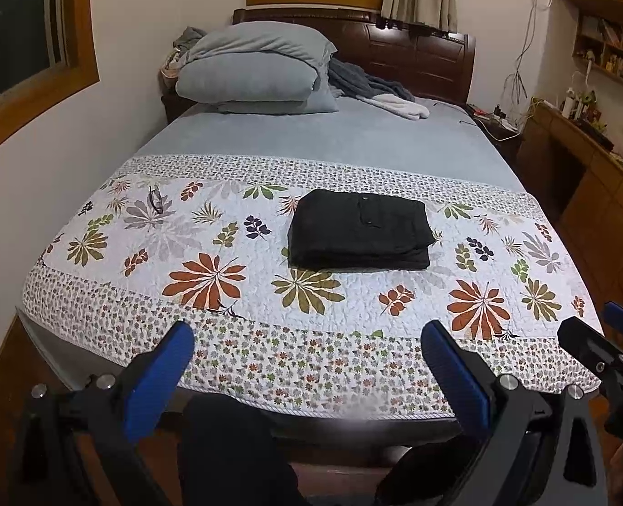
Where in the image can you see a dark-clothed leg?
[233,458]

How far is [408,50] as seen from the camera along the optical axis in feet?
4.99

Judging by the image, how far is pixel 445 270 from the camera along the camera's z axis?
618mm

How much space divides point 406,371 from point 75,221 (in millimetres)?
968

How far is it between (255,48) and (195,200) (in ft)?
2.83

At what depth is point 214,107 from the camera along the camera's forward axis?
1308 millimetres

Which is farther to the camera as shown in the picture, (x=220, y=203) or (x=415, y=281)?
(x=220, y=203)

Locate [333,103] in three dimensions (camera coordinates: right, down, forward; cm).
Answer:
(11.5, -76.5, 128.4)

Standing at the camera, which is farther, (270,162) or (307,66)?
(307,66)

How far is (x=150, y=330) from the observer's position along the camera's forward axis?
46.4 centimetres

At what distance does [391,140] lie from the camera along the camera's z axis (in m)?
1.11

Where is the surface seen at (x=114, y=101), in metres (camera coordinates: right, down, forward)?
(-1.217, -0.928, 1.206)

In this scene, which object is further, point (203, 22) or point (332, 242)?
point (203, 22)

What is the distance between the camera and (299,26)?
42.41 inches

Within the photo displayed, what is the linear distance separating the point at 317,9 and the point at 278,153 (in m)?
1.44

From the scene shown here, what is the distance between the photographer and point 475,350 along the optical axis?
18.48 inches

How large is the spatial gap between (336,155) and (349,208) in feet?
1.36

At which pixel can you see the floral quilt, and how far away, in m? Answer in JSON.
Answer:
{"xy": [215, 239], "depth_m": 0.658}

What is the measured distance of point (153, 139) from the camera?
1068mm
